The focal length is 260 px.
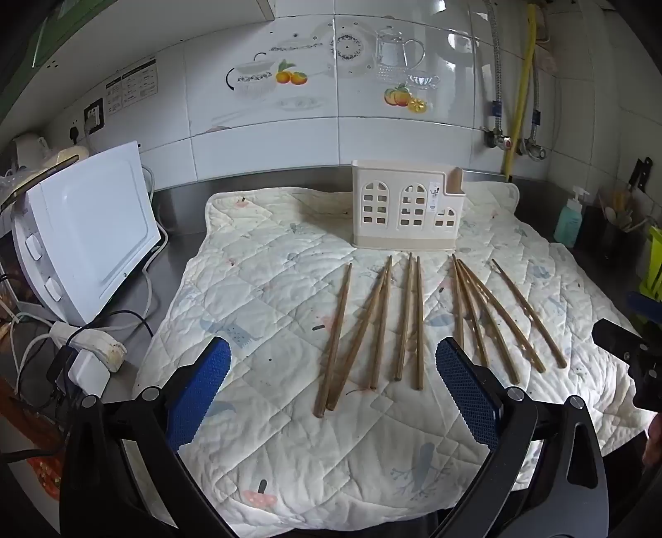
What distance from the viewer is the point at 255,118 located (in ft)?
1.48

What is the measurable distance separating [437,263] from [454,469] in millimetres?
313

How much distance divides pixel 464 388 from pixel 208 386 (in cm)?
9.8

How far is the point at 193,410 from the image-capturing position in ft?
0.23

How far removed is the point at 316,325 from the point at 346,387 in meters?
0.09

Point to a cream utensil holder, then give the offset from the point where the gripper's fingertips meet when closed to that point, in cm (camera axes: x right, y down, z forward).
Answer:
(407, 207), offset (11.9, -13.2, 25.8)

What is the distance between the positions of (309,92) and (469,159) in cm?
40.9

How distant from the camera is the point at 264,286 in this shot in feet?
1.17

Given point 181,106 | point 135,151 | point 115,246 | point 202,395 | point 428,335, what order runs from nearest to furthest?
1. point 202,395
2. point 428,335
3. point 115,246
4. point 135,151
5. point 181,106

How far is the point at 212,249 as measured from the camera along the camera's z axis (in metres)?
0.45

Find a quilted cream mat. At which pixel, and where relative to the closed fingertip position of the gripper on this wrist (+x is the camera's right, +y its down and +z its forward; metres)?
(268, 297), offset (-0.087, 0.005, 0.203)

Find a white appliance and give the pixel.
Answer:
[91,231]

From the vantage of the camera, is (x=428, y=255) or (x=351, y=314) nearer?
(x=351, y=314)

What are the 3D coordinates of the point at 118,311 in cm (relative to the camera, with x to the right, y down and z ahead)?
(-36.2, 7.4, 31.1)

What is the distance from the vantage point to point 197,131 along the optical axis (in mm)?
445

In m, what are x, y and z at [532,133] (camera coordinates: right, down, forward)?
(0.524, -0.353, 0.445)

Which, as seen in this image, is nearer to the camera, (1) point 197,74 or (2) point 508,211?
(1) point 197,74

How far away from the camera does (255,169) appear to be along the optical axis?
51.5 cm

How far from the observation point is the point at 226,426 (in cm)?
18.2

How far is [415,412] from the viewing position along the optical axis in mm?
194

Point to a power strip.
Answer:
[95, 344]
